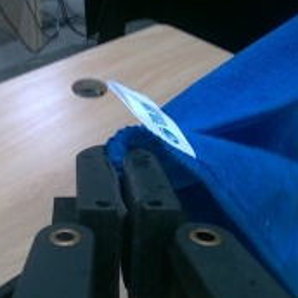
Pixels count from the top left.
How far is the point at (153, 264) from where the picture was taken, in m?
0.079

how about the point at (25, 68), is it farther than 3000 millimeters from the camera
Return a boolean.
false

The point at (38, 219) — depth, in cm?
34.0

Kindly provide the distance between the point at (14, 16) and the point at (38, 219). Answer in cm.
167.8

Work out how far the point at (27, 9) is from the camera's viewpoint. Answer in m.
1.673

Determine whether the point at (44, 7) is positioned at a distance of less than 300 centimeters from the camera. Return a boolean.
true

